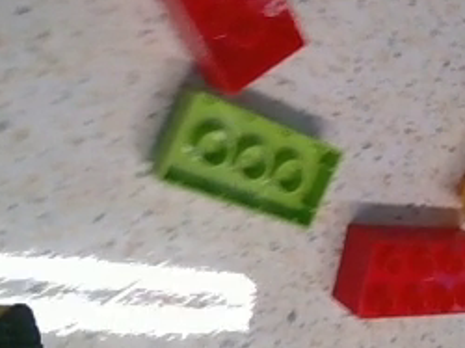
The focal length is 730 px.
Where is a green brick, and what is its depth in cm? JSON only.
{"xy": [220, 149], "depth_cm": 24.2}
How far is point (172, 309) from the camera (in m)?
0.255
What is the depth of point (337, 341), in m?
0.298
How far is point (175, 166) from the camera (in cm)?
23.5
